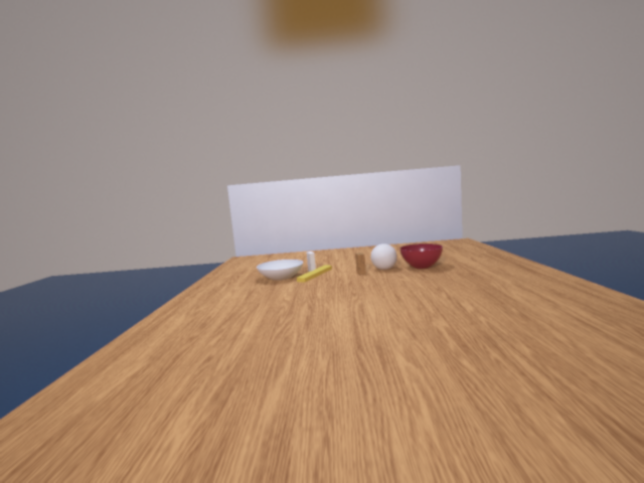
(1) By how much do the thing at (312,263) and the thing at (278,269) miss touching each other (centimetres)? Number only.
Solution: 2
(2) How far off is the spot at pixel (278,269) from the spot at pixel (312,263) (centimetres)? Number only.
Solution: 11
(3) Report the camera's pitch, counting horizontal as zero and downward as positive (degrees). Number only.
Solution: 8
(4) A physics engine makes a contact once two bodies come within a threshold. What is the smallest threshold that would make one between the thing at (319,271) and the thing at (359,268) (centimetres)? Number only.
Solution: 9
